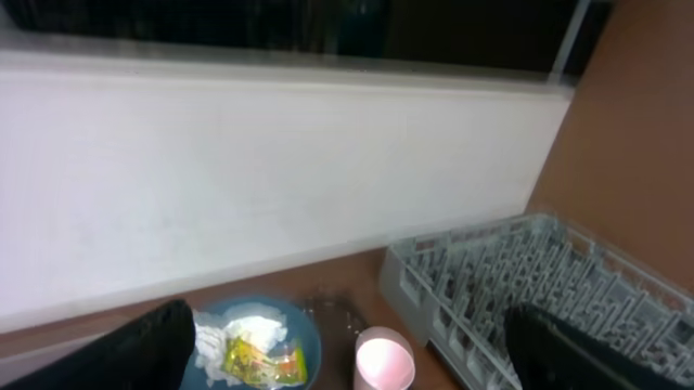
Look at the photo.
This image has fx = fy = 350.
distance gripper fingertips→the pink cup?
~43.3cm

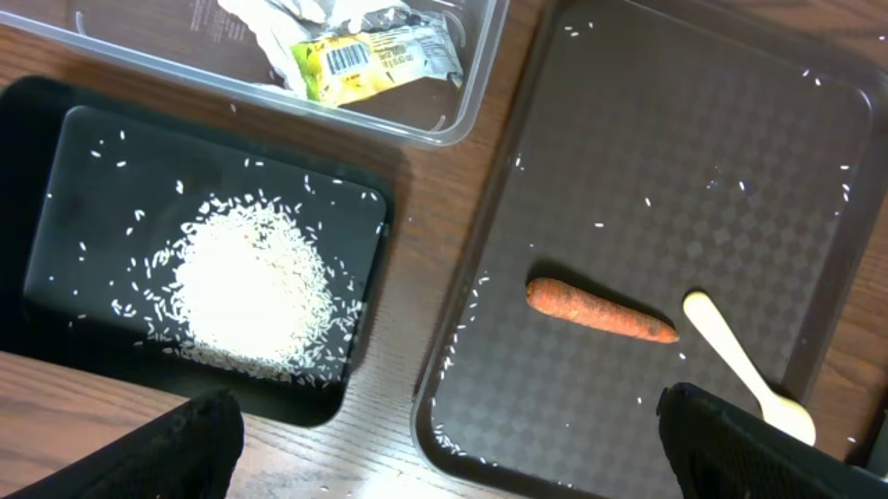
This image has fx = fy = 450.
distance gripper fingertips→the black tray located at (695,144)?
~34.7cm

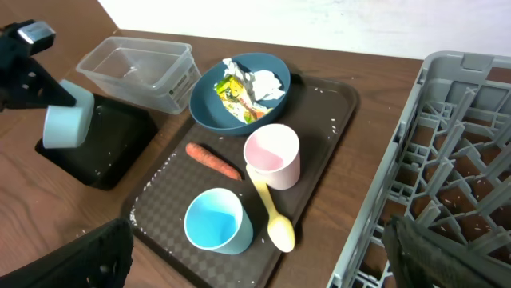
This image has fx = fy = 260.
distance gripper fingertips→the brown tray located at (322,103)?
~41.6cm

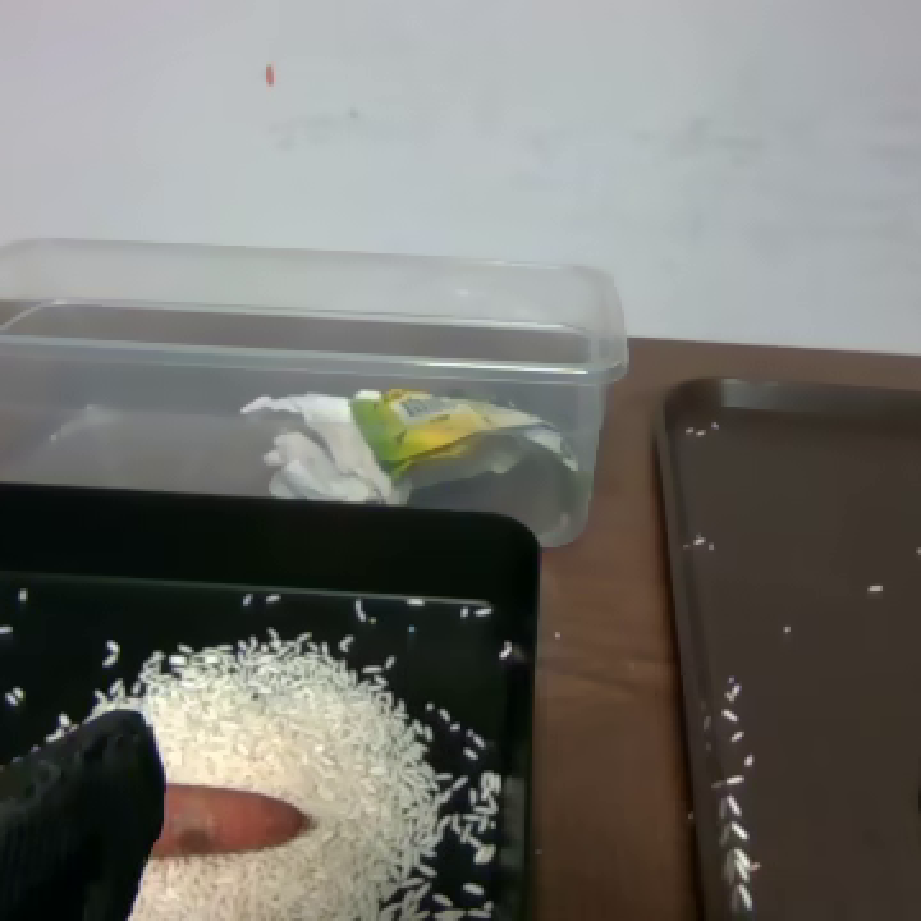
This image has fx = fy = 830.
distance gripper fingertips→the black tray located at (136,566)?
~31.1cm

